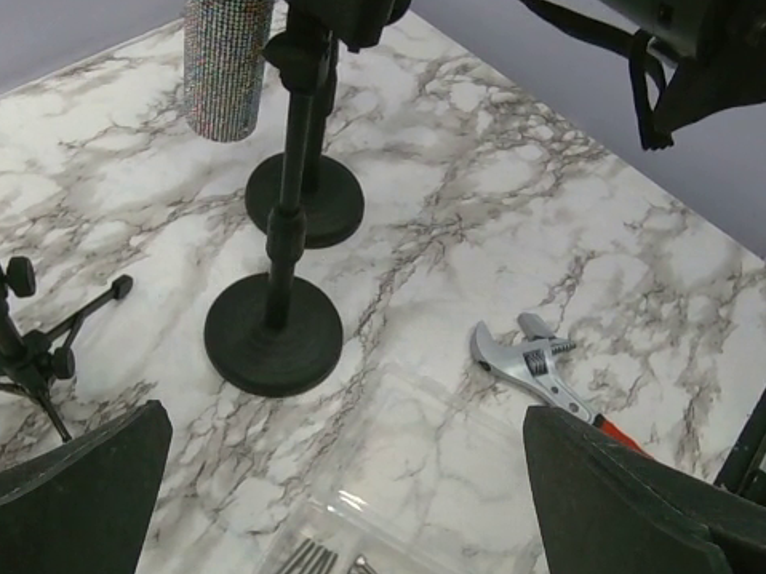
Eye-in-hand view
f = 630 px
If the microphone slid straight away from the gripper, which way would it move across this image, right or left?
left
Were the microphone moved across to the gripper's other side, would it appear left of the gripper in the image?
no
